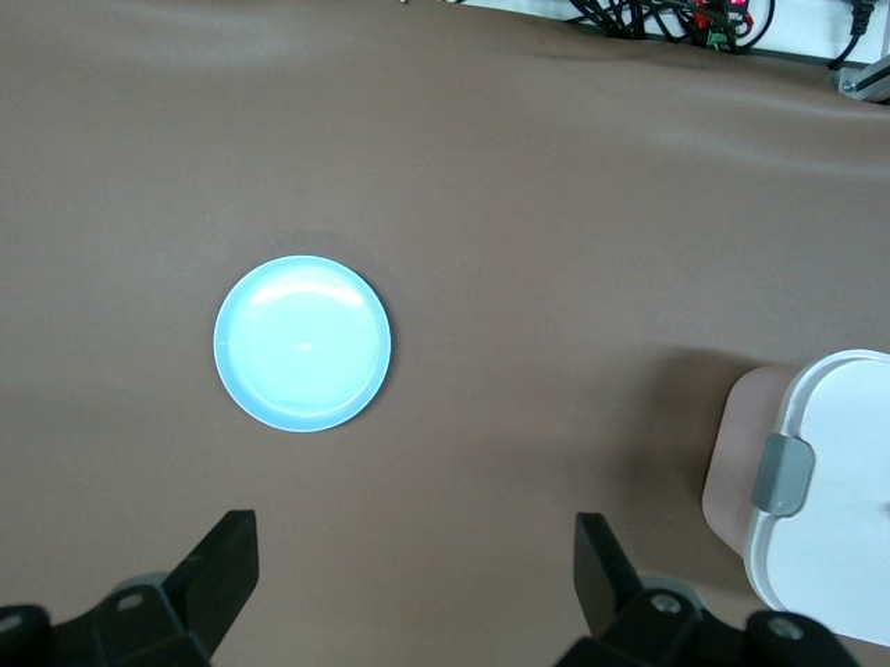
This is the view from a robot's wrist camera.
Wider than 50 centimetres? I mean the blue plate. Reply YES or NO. NO
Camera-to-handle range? 43.5 centimetres
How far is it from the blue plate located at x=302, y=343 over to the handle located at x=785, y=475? 46.4 centimetres
